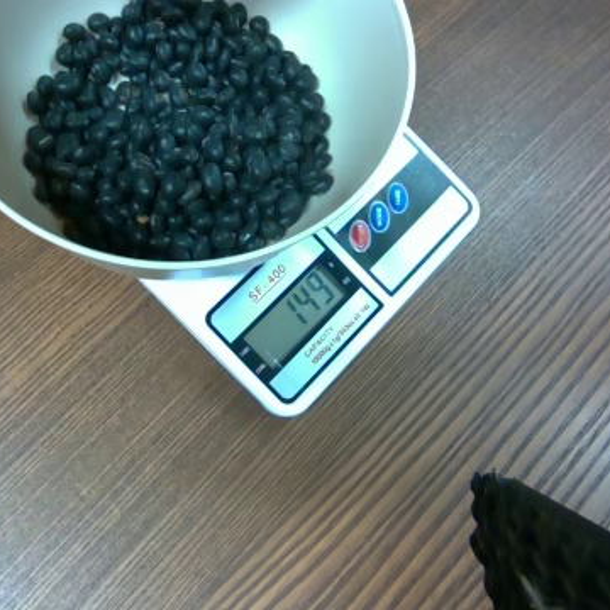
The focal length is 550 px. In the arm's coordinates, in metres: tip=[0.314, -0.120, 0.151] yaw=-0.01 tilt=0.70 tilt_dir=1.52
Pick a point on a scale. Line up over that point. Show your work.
Scale: pixel (429, 232)
Going straight down, the gripper lands at: (213, 466)
Error right in the image: about 0.104 m
Error up in the image: about 0.113 m
Image right, in the arm's axes = (cos(yaw), sin(yaw)) = (cos(-0.01), sin(-0.01)) = (1.000, -0.010)
Image up, in the arm's axes = (-sin(yaw), cos(yaw)) = (0.010, 1.000)
Move = error right * image right + error up * image up = 0.104 * (1.000, -0.010) + 0.113 * (0.010, 1.000) = (0.105, 0.112) m
Goal = tip + move = (0.314, -0.120) + (0.105, 0.112) = (0.419, -0.008) m
Length of the move = sqrt(0.105^2 + 0.112^2) = 0.154 m
Already lined up (within 0.02 m)? 0.154 >= 0.02, so no
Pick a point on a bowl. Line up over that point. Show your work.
Bowl: pixel (366, 68)
Going straight down, the gripper lands at: (213, 466)
Error right in the image: about 0.057 m
Error up in the image: about 0.159 m
Image right, in the arm's axes = (cos(yaw), sin(yaw)) = (cos(-0.01), sin(-0.01)) = (1.000, -0.010)
Image up, in the arm's axes = (-sin(yaw), cos(yaw)) = (0.010, 1.000)
Move = error right * image right + error up * image up = 0.057 * (1.000, -0.010) + 0.159 * (0.010, 1.000) = (0.059, 0.158) m
Goal = tip + move = (0.314, -0.120) + (0.059, 0.158) = (0.373, 0.038) m
Length of the move = sqrt(0.059^2 + 0.158^2) = 0.169 m
Already lined up (within 0.02 m)? 0.169 >= 0.02, so no
